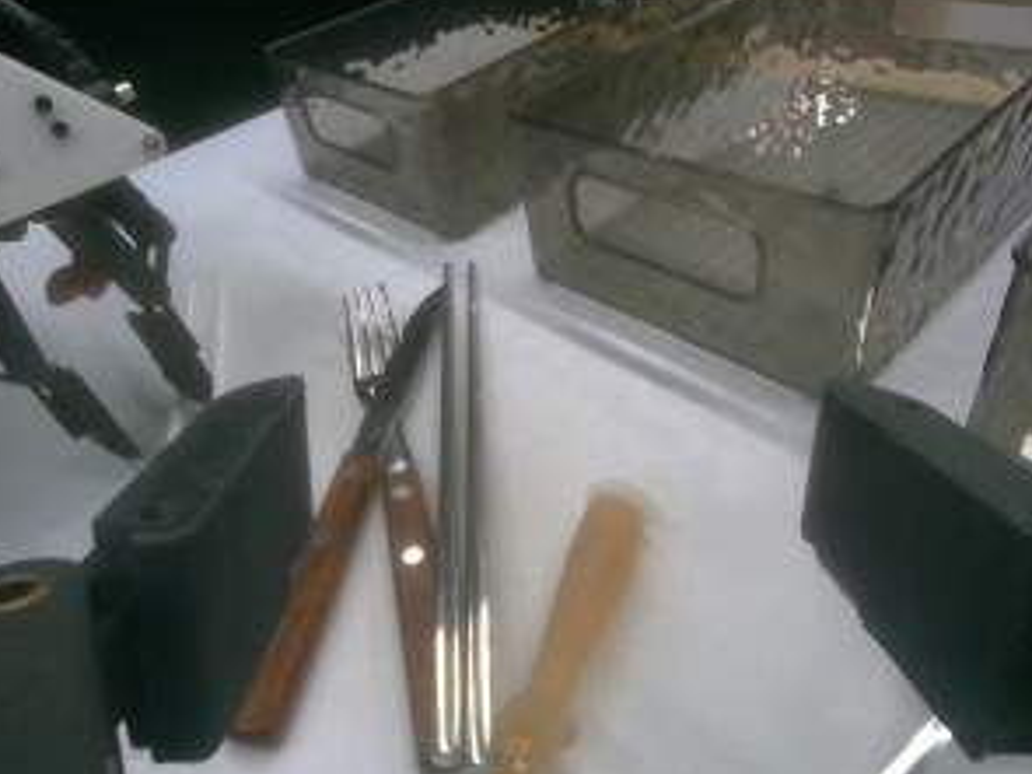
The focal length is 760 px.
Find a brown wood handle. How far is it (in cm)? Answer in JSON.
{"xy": [260, 723], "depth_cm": 19.2}
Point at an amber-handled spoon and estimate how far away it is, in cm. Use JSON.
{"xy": [533, 726], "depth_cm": 17.8}
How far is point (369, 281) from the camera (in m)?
0.369
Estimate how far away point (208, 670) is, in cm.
7.0
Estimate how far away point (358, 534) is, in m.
0.245
